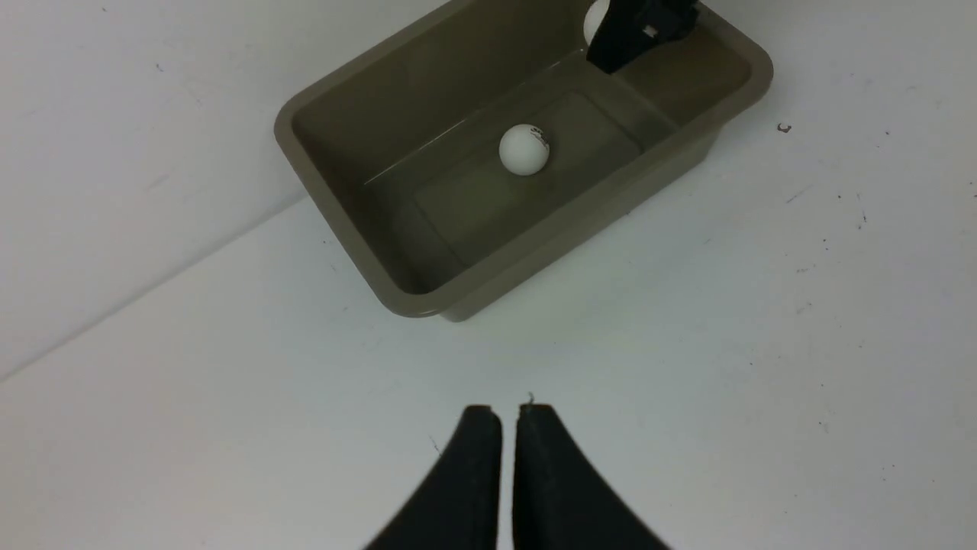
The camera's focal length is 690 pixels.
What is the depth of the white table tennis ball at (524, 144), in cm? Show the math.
Real span ≈ 3.9 cm
Edge pixels: (524, 124), (524, 175)
Span in the image = 175 − 124 = 51 px
Depth = focal length × real span ÷ span in the image = 690 × 3.9 ÷ 51 = 52.8 cm
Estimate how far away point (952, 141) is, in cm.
51.3
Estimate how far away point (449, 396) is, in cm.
48.0
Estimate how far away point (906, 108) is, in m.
0.54
